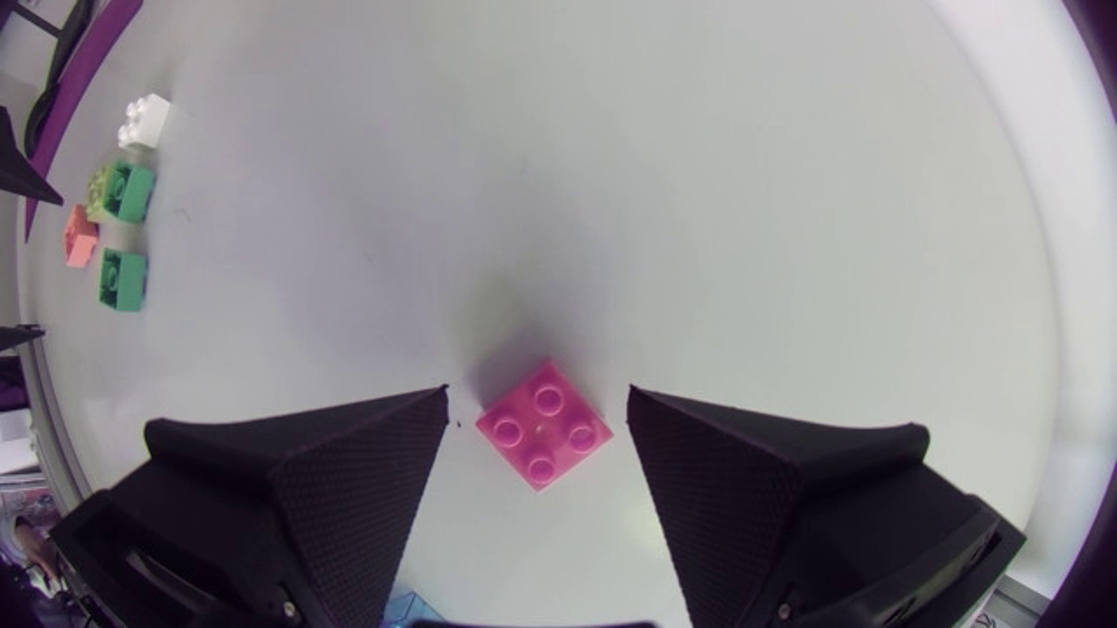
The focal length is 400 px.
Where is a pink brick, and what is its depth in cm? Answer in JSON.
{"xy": [541, 426], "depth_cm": 12.2}
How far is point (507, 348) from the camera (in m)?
0.136
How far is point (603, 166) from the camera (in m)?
0.138
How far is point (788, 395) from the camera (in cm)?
13.6
